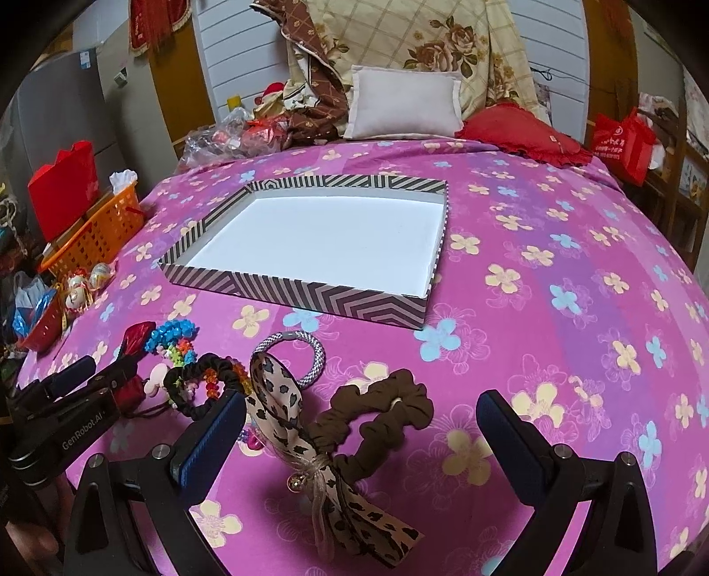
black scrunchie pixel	column 199, row 381
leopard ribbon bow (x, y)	column 305, row 447
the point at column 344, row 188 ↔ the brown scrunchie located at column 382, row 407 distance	12.8 inches.
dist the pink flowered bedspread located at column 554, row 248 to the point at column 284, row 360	12.8 inches.
